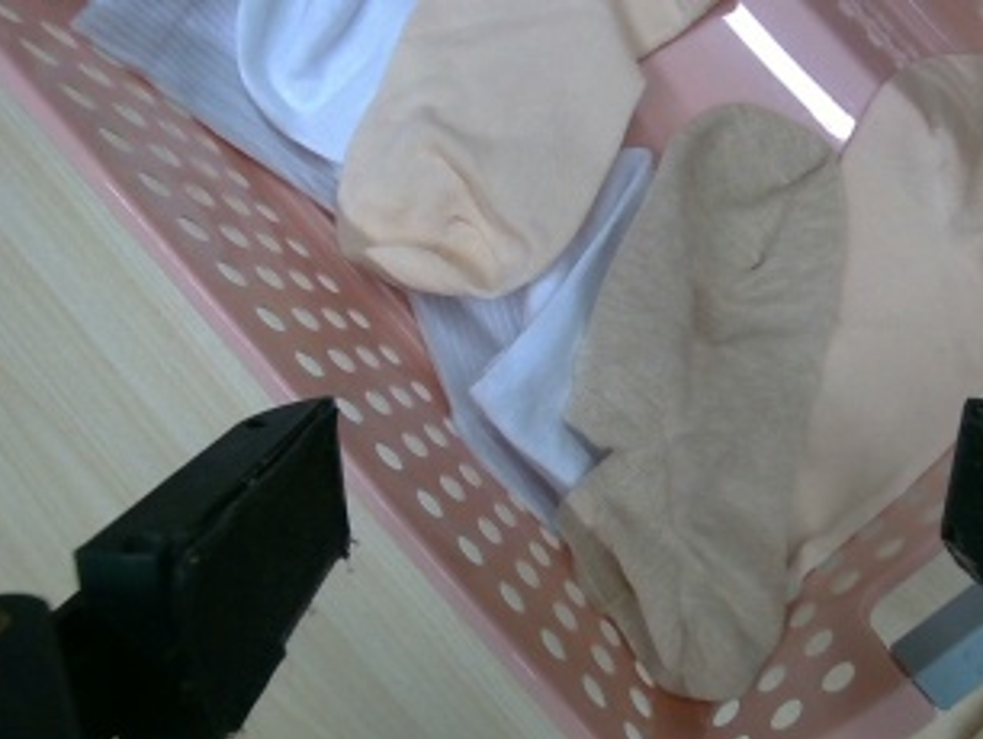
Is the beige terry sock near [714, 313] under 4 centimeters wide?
no
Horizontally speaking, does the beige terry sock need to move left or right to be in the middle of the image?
left
